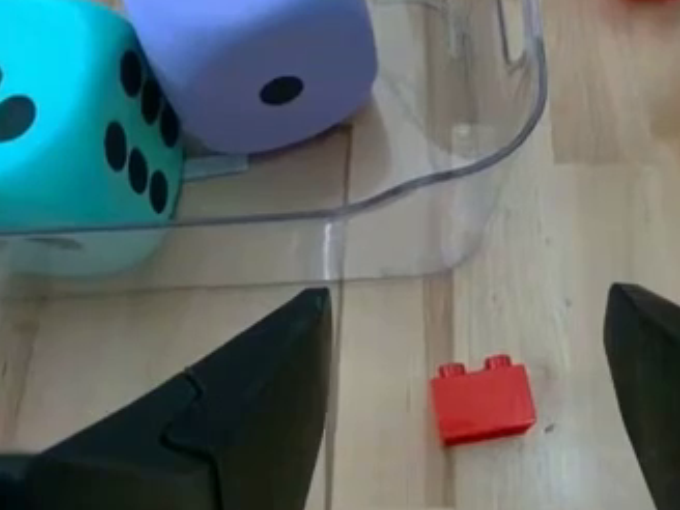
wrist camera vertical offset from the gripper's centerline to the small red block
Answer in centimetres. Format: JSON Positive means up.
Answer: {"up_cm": -8.2}
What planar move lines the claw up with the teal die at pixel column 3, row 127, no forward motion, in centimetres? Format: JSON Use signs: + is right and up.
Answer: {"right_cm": -13.7, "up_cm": 0.5}
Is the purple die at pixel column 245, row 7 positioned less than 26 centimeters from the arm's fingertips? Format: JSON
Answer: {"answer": true}
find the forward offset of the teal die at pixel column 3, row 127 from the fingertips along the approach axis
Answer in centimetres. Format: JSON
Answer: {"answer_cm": 10.4}
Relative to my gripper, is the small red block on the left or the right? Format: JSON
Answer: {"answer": "right"}
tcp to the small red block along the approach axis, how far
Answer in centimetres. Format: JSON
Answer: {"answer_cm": 8.4}
